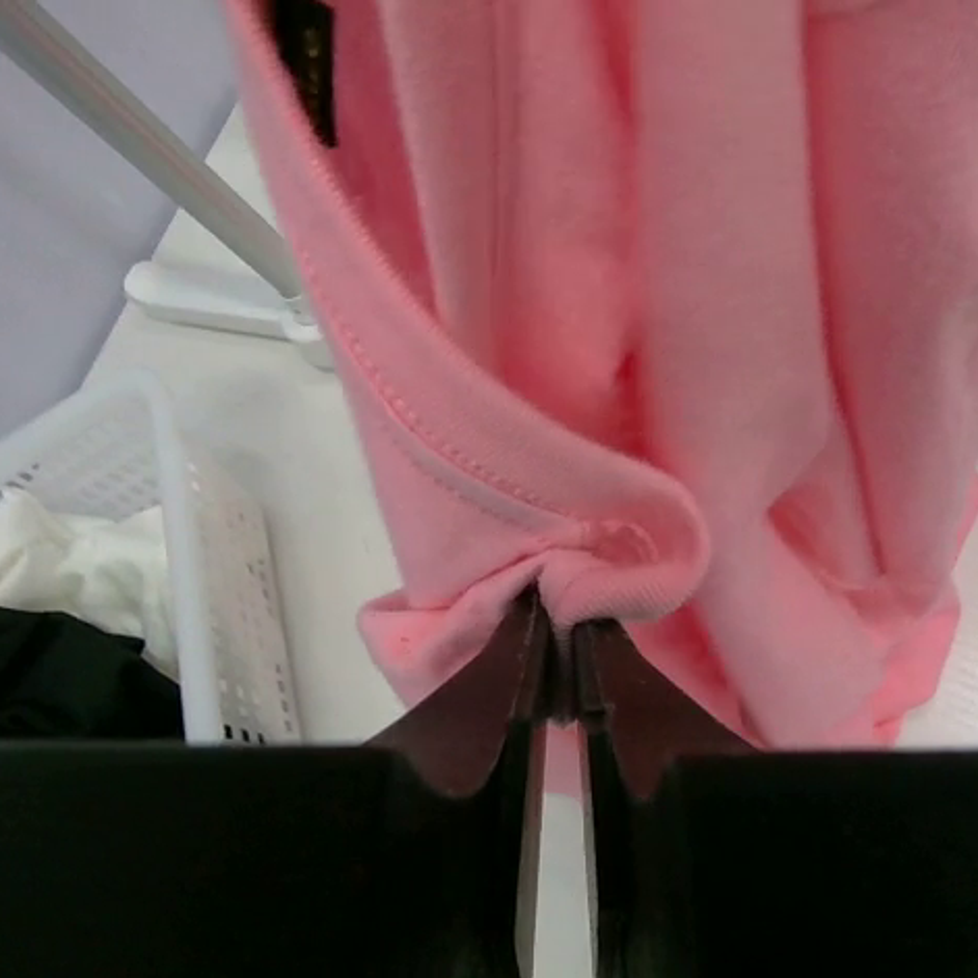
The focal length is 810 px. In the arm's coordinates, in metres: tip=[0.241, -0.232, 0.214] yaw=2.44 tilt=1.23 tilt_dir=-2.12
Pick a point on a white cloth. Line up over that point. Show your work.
White cloth: pixel (15, 555)
Going straight down, the gripper lands at: (568, 610)
Error right in the picture: about -0.333 m
Error up in the picture: about 0.071 m
Picture right, in the arm's axes = (cos(yaw), sin(yaw)) = (cos(2.44), sin(2.44)) = (-0.764, 0.645)
Picture up, in the arm's axes = (-sin(yaw), cos(yaw)) = (-0.645, -0.764)
Move = error right * picture right + error up * picture up = -0.333 * (-0.764, 0.645) + 0.071 * (-0.645, -0.764) = (0.209, -0.269) m
New position = tip + move = (0.241, -0.232) + (0.209, -0.269) = (0.450, -0.501) m
Length of the move = sqrt(0.209^2 + (-0.269)^2) = 0.341 m
Lined up before moving (within 0.02 m)? 0.341 >= 0.02, so no
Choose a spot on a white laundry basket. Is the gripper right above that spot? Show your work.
White laundry basket: pixel (106, 455)
Going straight down, the gripper lands at: (568, 610)
Error right in the picture: about -0.320 m
Error up in the picture: about 0.130 m
Picture right, in the arm's axes = (cos(yaw), sin(yaw)) = (cos(2.44), sin(2.44)) = (-0.764, 0.645)
Picture up, in the arm's axes = (-sin(yaw), cos(yaw)) = (-0.645, -0.764)
Move = error right * picture right + error up * picture up = -0.320 * (-0.764, 0.645) + 0.130 * (-0.645, -0.764) = (0.161, -0.306) m
New position = tip + move = (0.241, -0.232) + (0.161, -0.306) = (0.402, -0.538) m
Length of the move = sqrt(0.161^2 + (-0.306)^2) = 0.346 m
Lined up (within 0.02 m)? 0.346 >= 0.02, so no
